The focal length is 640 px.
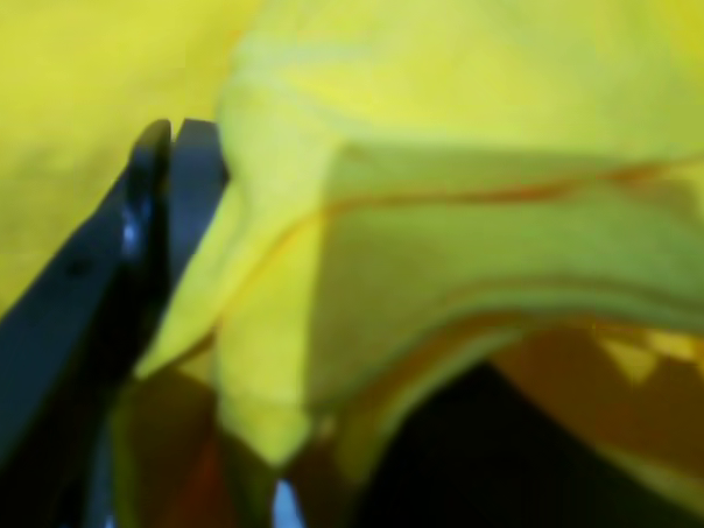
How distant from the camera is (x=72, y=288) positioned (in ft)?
0.246

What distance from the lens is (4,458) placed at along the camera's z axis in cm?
5.2

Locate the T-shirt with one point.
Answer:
(525, 110)

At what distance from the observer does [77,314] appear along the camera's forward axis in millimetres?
71

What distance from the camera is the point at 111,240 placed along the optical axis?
0.083 meters

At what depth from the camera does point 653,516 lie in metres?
0.058

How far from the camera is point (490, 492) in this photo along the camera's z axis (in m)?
0.059

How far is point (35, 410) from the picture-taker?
0.189 feet
